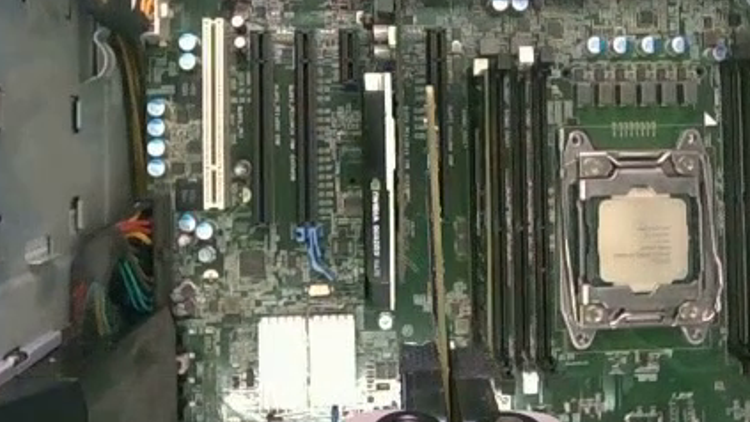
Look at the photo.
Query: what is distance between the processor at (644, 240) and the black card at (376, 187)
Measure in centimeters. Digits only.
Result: 14.4
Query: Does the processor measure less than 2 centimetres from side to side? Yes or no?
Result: no
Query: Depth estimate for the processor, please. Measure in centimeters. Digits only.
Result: 32.9
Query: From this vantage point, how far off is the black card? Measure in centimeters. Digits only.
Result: 26.1
